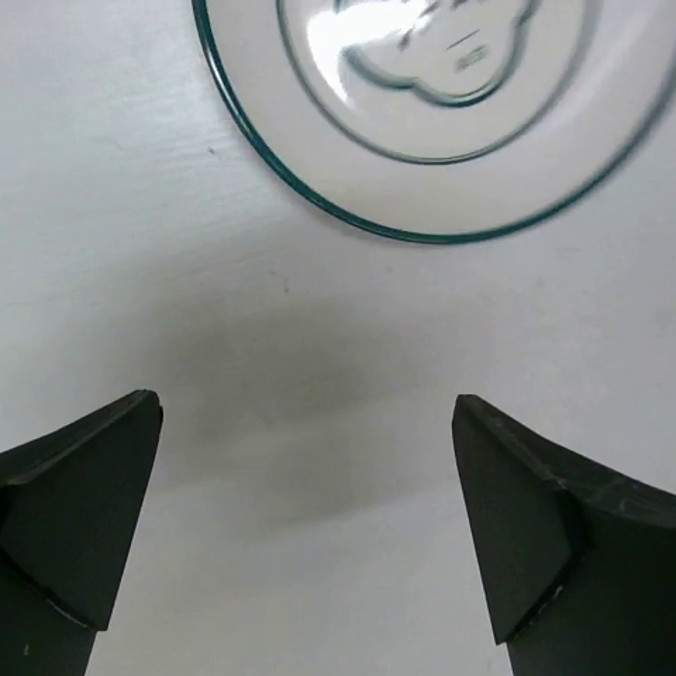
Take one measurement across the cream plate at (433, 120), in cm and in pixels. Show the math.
Actual span ≈ 16.6 cm
Edge pixels: (237, 121), (652, 121)
Span in pixels = 652 - 237 = 415 px
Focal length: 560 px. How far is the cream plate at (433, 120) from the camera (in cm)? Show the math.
Depth = focal length × actual span / span in pixels = 560 × 16.6 / 415 = 22.4 cm
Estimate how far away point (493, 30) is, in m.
0.205
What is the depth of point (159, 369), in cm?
23.2
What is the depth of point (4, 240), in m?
0.210
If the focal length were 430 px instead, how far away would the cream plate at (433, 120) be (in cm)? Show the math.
Depth = focal length × actual span / span in pixels = 430 × 16.6 / 415 = 17.2 cm
